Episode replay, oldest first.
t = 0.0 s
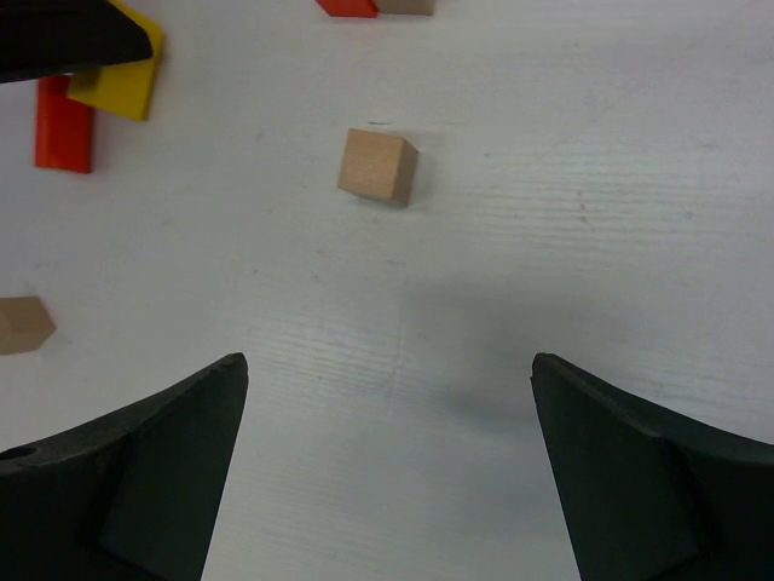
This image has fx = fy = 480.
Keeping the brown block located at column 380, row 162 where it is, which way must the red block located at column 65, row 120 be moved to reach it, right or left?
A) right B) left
A
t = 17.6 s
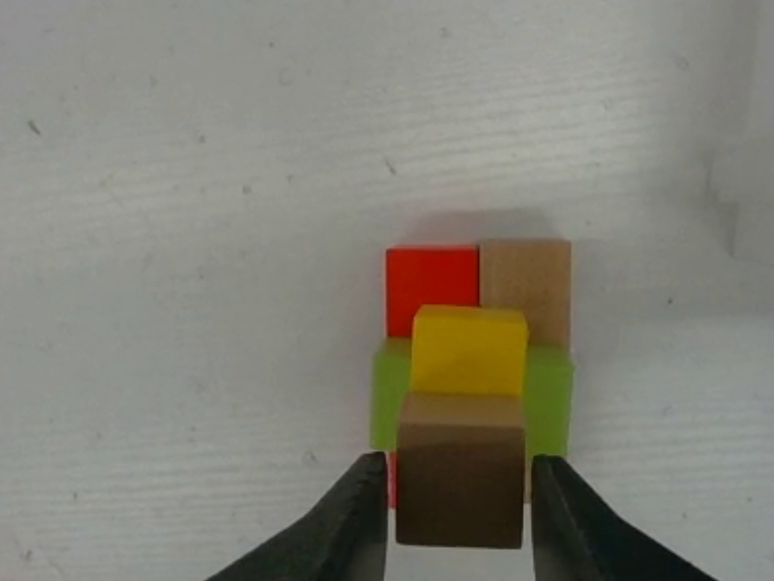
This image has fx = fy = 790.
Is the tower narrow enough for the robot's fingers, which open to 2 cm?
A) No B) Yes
A
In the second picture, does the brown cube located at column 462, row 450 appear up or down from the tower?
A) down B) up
A
